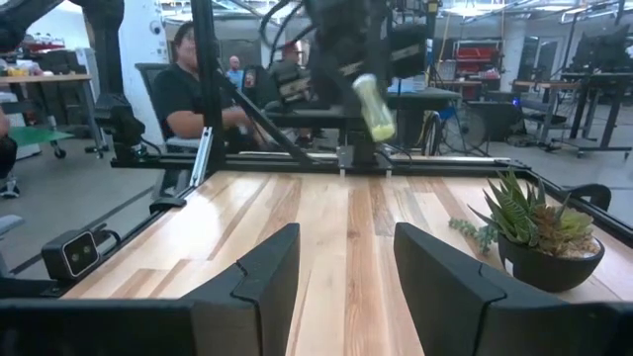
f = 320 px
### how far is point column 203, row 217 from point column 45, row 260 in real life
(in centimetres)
22.5 cm

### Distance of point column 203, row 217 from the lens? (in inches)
22.0 in

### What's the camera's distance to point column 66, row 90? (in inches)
140.7 in

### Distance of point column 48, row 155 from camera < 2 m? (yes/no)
no

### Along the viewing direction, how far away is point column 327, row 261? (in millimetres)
436 mm

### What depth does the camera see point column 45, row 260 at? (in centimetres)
36.7 cm

